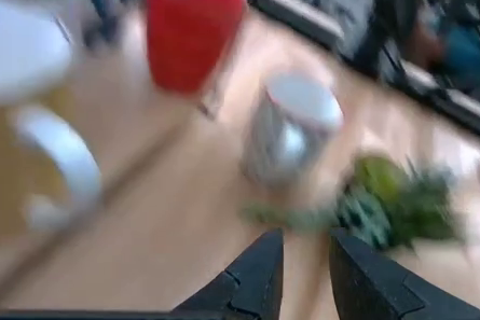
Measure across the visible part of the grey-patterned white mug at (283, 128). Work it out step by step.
Physical size ≈ 7.4 cm
Opposite edges: (254, 117), (324, 145)
Size in the image = √((324 − 254)² + (145 − 117)²) = 75 px
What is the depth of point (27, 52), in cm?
15.3
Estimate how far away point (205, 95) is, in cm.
38.8
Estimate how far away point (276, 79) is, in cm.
34.8
